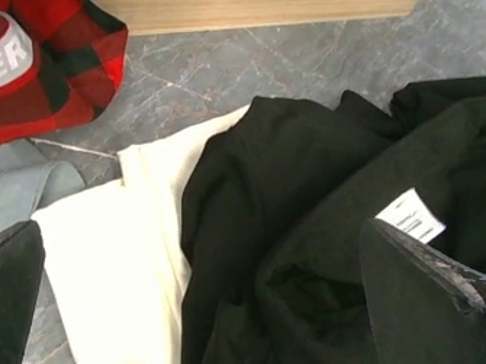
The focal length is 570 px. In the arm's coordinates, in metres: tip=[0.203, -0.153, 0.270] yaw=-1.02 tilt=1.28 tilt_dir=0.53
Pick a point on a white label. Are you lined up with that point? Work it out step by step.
White label: at (406, 212)
Going straight down, the gripper lands at: (186, 327)
Offset right in the image ≈ 0.137 m
Offset up in the image ≈ 0.064 m
Image right, in the arm's axes = (cos(yaw), sin(yaw)) = (cos(-1.02), sin(-1.02)) = (0.523, -0.852)
Image up, in the arm's axes = (-sin(yaw), cos(yaw)) = (0.852, 0.523)
Move = offset right * image right + offset up * image up = 0.137 * (0.523, -0.852) + 0.064 * (0.852, 0.523) = (0.126, -0.083) m
Target = tip + move = (0.203, -0.153) + (0.126, -0.083) = (0.329, -0.236) m
Length of the move = sqrt(0.126^2 + (-0.083)^2) = 0.151 m
Lined up (within 0.02 m)? 0.151 >= 0.02, so no
